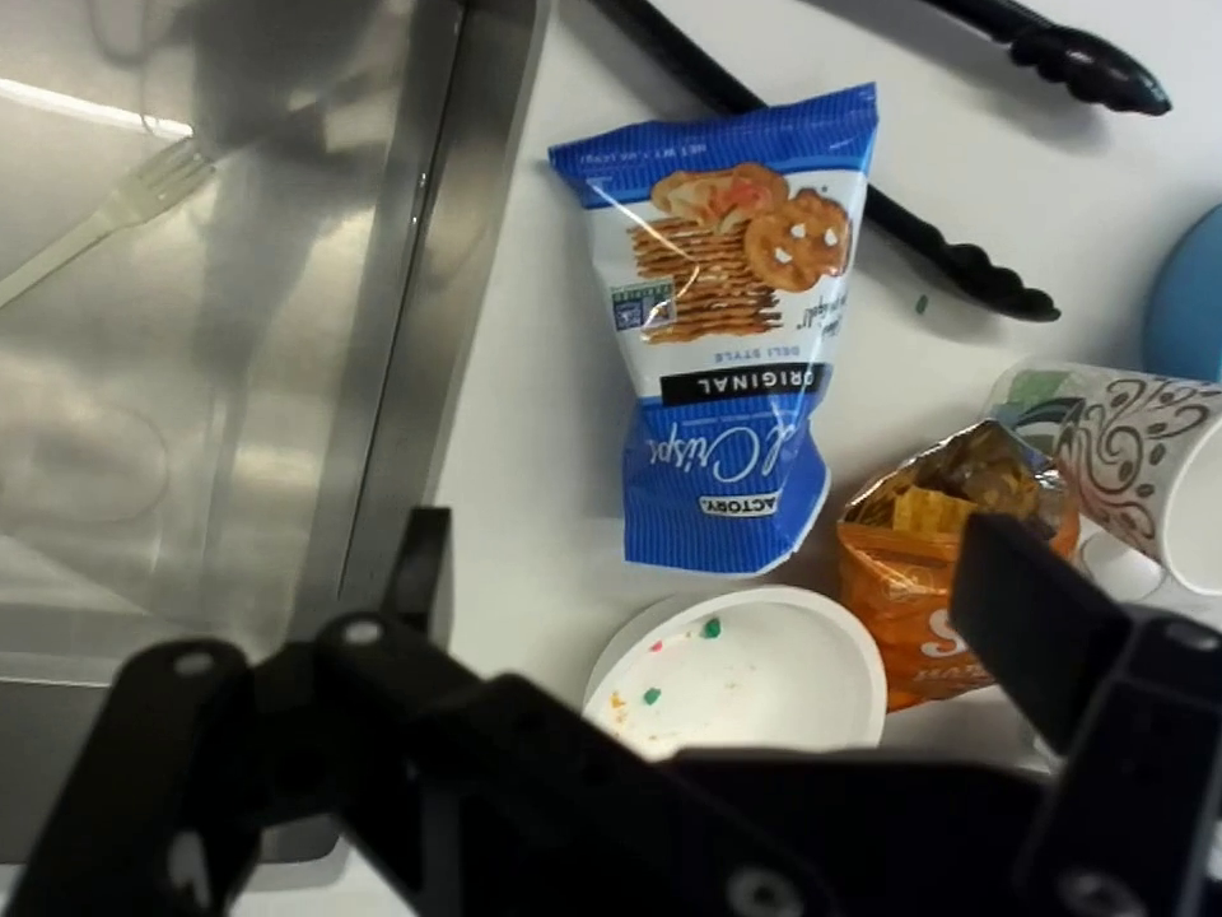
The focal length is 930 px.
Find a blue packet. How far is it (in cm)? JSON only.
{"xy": [719, 199], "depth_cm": 33.5}
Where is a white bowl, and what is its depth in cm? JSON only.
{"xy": [770, 685], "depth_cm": 46.6}
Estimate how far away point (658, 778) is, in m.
0.084
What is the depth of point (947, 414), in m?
0.448
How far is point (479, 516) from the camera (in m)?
0.403
